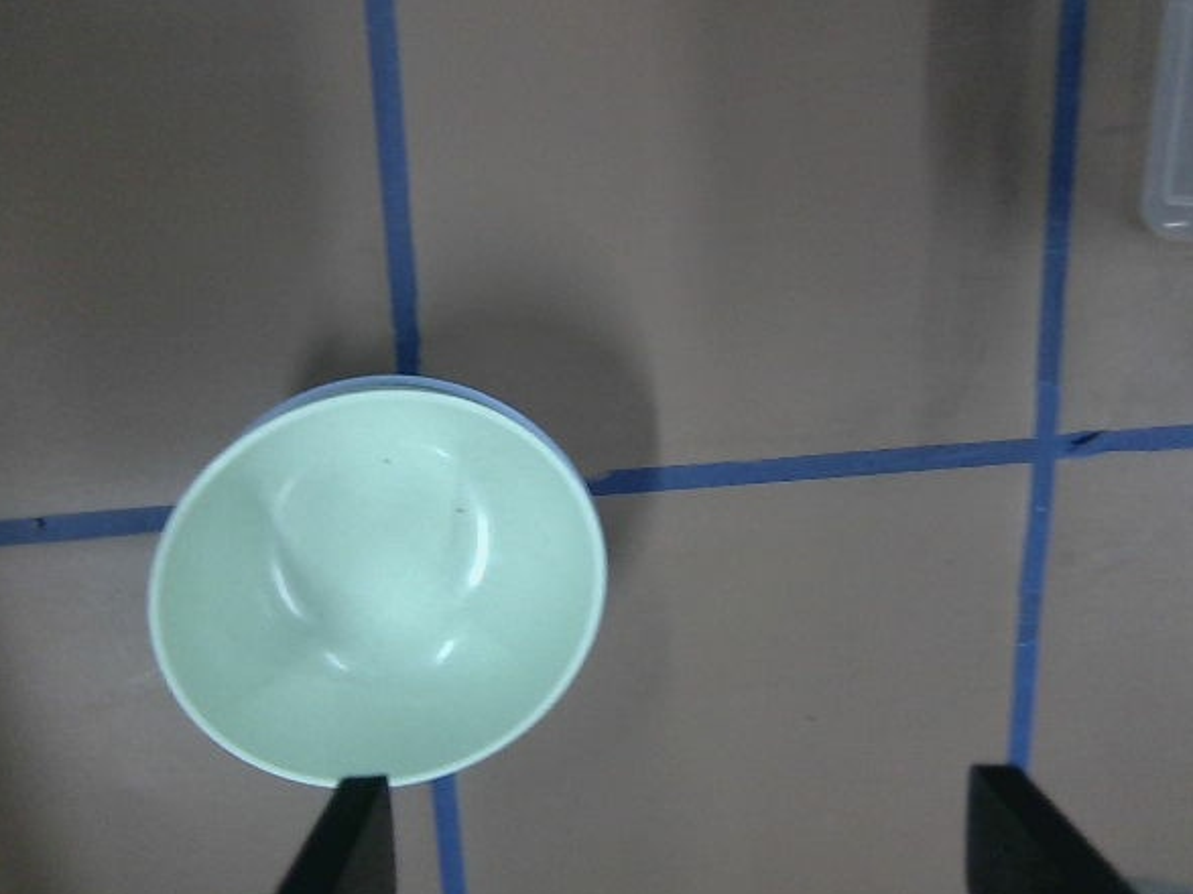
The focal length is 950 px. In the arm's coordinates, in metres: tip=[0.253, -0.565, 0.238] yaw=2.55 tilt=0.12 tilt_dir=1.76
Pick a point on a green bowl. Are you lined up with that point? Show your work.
Green bowl: pixel (377, 592)
Spot straight below the gripper: (598, 524)
Error right in the picture ~ -0.086 m
Error up in the picture ~ -0.039 m
Picture right, in the arm's axes = (cos(yaw), sin(yaw)) = (cos(2.55), sin(2.55)) = (-0.830, 0.558)
Picture up, in the arm's axes = (-sin(yaw), cos(yaw)) = (-0.558, -0.830)
Move = error right * picture right + error up * picture up = -0.086 * (-0.830, 0.558) + (-0.039) * (-0.558, -0.830) = (0.093, -0.016) m
New position = tip + move = (0.253, -0.565) + (0.093, -0.016) = (0.346, -0.581) m
Distance to move = sqrt(0.093**2 + (-0.016)**2) = 0.094 m
Lined up (within 0.02 m)? 0.094 >= 0.02, so no
